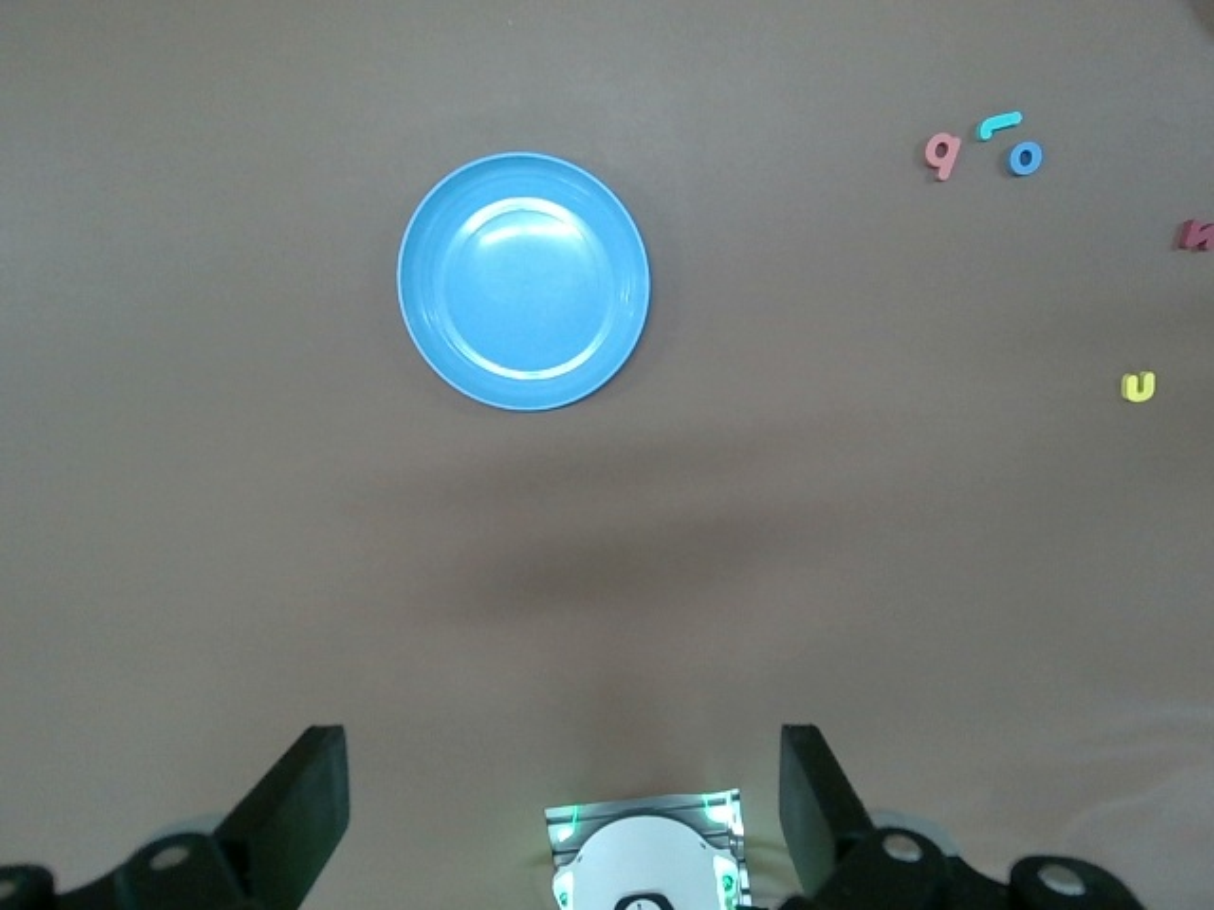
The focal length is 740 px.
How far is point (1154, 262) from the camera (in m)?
0.603
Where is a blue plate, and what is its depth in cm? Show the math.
Location: (524, 266)
Edges: (524, 154), (524, 410)
Size in pixels = 410 - 154 = 256 px
True size ≈ 19.8 cm
Distance = focal length * true size / size in pixels = 740 * 19.8 / 256 = 57.2 cm
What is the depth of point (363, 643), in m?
0.677
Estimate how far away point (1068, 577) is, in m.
0.673
